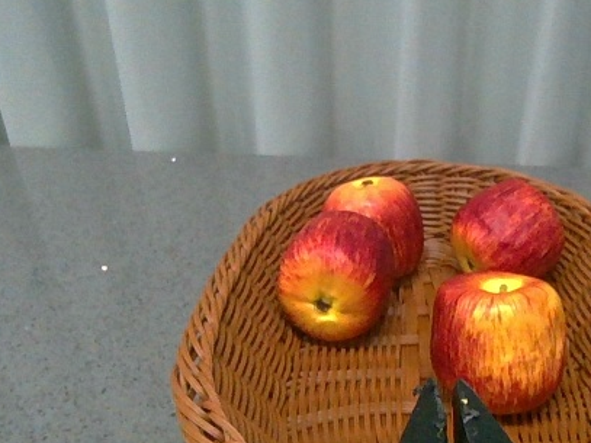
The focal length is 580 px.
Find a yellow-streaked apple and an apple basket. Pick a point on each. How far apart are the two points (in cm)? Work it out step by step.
Yellow-streaked apple: at (339, 259), depth ≈ 31.2 cm
Apple basket: at (292, 419), depth ≈ 28.8 cm
Gap across the image ≈ 8.2 cm
Depth gap = 31.2 − 28.8 = 2.4 cm
Total distance = √(gap across the image² + depth gap²) = √(8.2² + 2.4²) = 8.5 cm
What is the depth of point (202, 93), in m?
0.682
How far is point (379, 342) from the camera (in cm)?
34.8
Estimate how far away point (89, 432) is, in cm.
29.5
